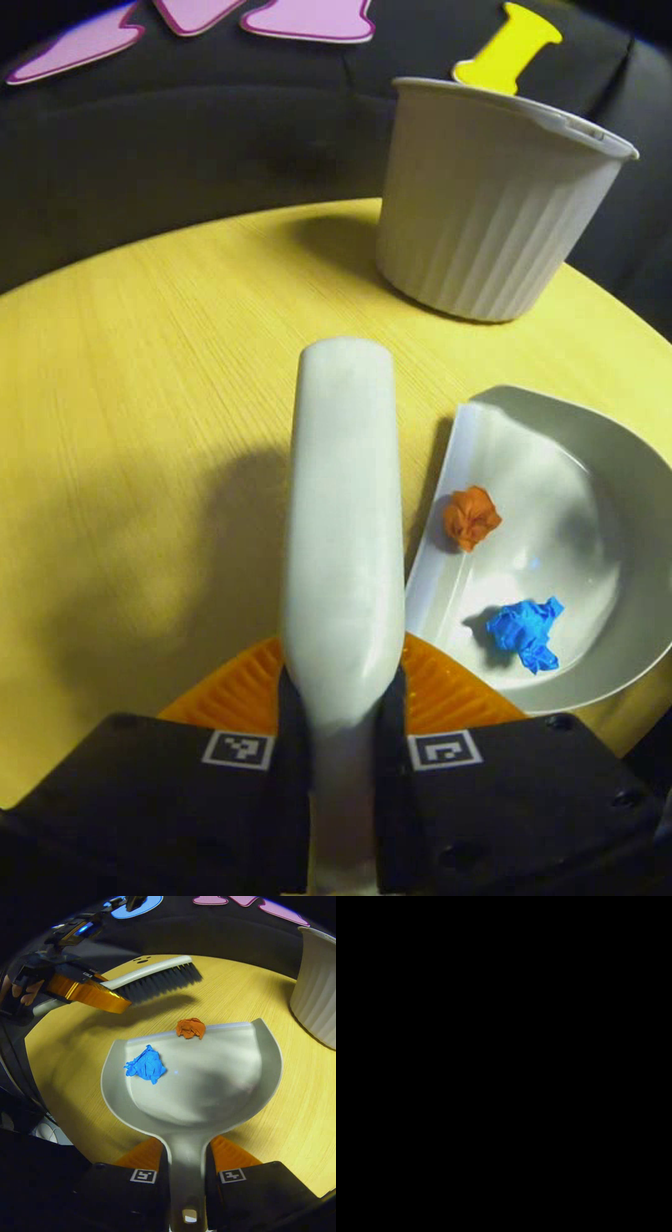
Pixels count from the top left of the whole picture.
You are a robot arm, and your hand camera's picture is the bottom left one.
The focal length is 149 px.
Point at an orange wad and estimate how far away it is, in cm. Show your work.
Pixel: (190, 1027)
Edges: (175, 1027), (205, 1028)
Size in the image = √((205 - 175)² + (1028 - 1027)²) = 30 px
Actual size ≈ 3.7 cm
Depth = focal length · actual size / size in the image = 149 · 3.7 / 30 = 18.4 cm
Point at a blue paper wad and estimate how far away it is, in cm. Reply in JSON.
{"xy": [146, 1065], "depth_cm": 17.2}
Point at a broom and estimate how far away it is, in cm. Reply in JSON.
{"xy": [155, 980], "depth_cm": 18.0}
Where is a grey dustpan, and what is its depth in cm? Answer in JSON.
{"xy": [204, 1082], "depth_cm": 15.7}
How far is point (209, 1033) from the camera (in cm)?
17.4
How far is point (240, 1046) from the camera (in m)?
0.163
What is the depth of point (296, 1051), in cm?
19.6
